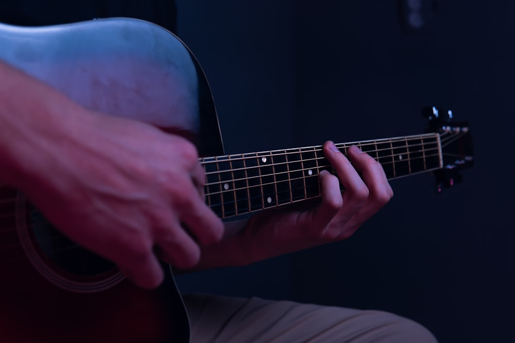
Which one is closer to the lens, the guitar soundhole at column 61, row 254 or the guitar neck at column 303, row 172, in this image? guitar soundhole
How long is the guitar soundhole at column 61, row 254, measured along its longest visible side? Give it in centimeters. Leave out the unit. 12.9
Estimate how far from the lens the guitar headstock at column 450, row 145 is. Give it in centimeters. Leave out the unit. 113.8
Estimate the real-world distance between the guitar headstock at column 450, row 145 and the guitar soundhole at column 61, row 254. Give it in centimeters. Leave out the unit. 72.0
